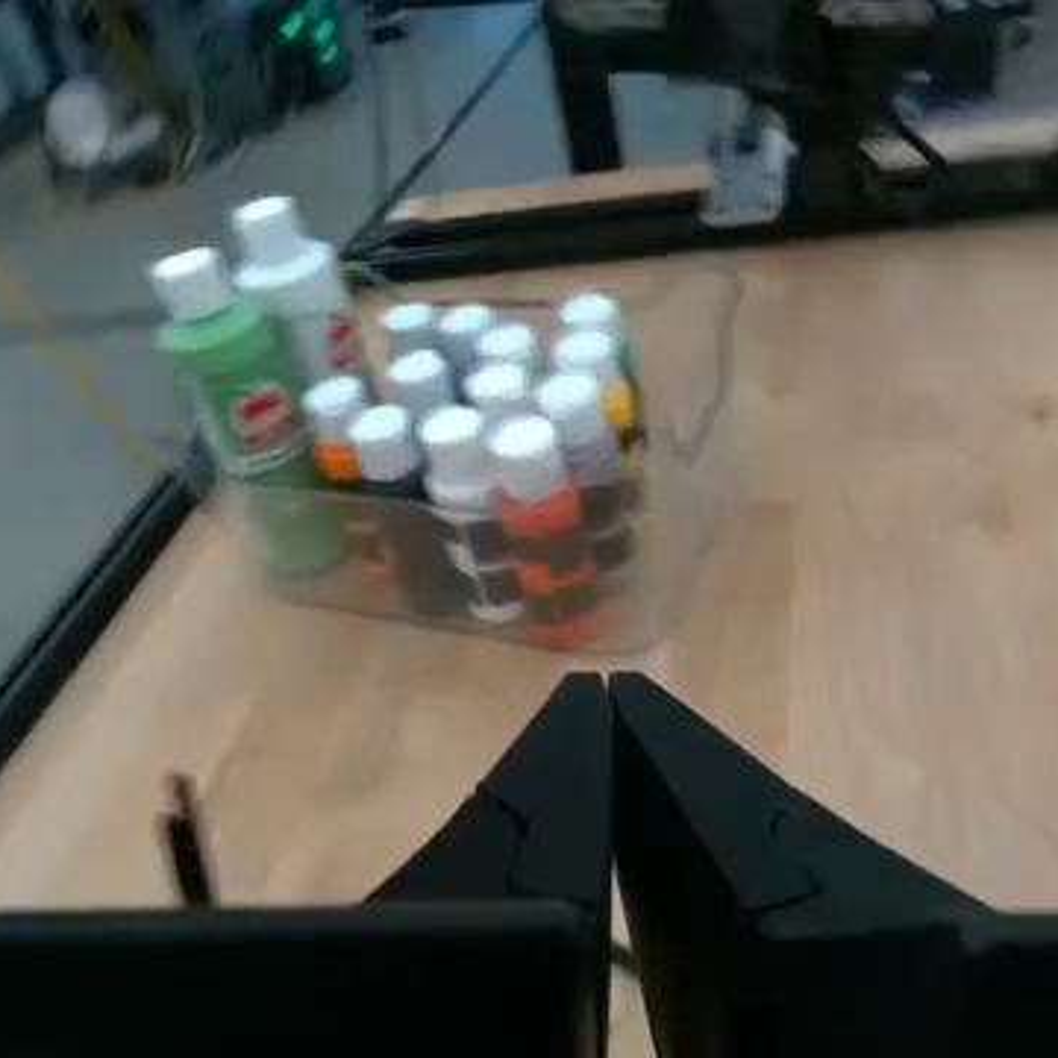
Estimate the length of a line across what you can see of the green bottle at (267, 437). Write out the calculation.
Physical size: about 15.4 cm
Endpoints: (177, 253), (331, 566)
Apparent size = sqrt((331 - 177)^2 + (566 - 253)^2) = 349 px
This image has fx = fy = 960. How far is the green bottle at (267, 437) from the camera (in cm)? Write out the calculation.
Distance from the camera = focal length * physical size / apparent size = 960 * 15.4 / 349 = 42.4 cm
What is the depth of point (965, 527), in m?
0.417
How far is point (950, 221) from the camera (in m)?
0.621
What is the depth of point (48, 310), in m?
3.194
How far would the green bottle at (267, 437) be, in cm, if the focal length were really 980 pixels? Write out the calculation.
Distance from the camera = focal length * physical size / apparent size = 980 * 15.4 / 349 = 43.2 cm
